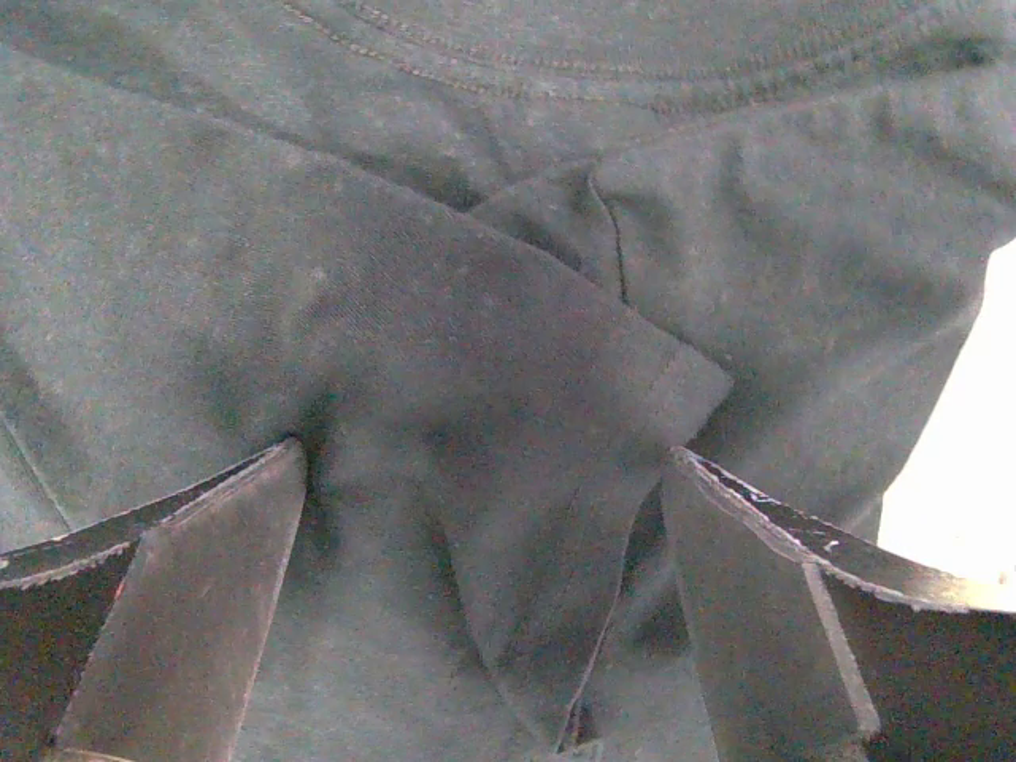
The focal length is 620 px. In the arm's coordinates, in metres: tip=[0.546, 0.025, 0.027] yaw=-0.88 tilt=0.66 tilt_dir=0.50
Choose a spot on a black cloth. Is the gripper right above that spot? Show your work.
Black cloth: pixel (502, 253)
Where the gripper would land: (481, 458)
Gap right in the image ≈ 0.005 m
Gap up in the image ≈ 0.049 m
Image right, in the arm's axes = (cos(yaw), sin(yaw)) = (cos(-0.88), sin(-0.88)) = (0.637, -0.771)
Image up, in the arm's axes = (-sin(yaw), cos(yaw)) = (0.771, 0.637)
Move = gap right · image right + gap up · image up = 0.005 · (0.637, -0.771) + 0.049 · (0.771, 0.637) = (0.041, 0.027) m
Target = tip + move = (0.546, 0.025) + (0.041, 0.027) = (0.587, 0.052) m
Length of the move = √(0.041² + 0.027²) = 0.049 m
Lined up (within 0.02 m)? 0.049 ≥ 0.02, so no
